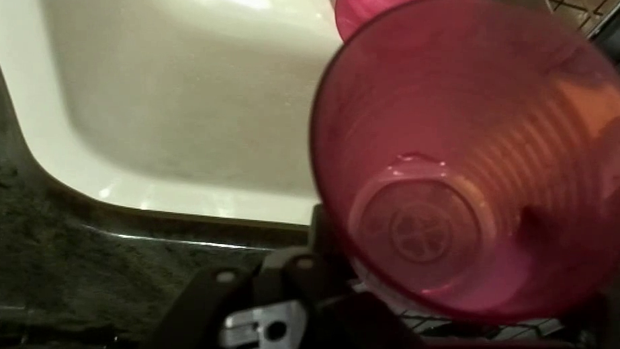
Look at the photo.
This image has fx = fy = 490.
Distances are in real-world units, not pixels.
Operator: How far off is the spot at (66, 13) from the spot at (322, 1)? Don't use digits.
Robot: Nine inches.
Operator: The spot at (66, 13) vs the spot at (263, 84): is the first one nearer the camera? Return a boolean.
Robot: True
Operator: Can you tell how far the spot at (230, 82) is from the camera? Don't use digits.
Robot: Eighteen inches.
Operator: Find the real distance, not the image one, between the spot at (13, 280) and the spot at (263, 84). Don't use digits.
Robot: Ten inches.
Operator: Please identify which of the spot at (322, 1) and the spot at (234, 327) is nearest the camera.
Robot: The spot at (234, 327).
